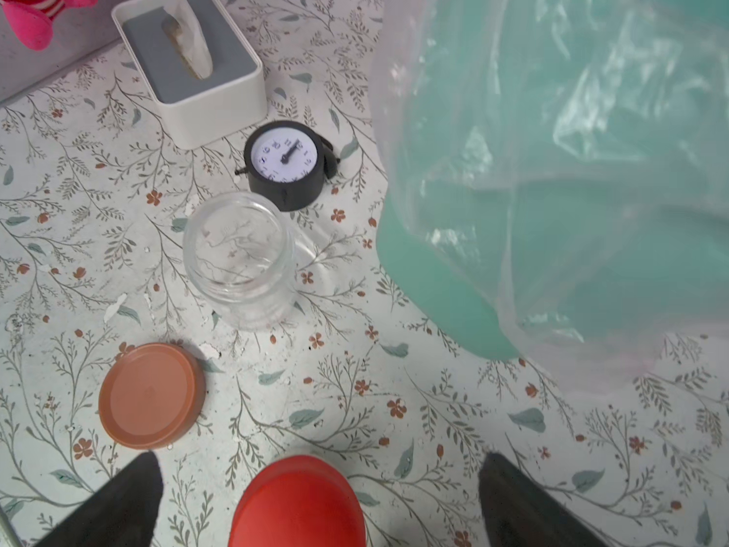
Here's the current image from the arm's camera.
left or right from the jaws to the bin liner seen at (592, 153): right
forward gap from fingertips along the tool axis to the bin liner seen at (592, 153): 5.6 cm
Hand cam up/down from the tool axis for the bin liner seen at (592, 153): up
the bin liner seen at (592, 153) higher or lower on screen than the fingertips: higher
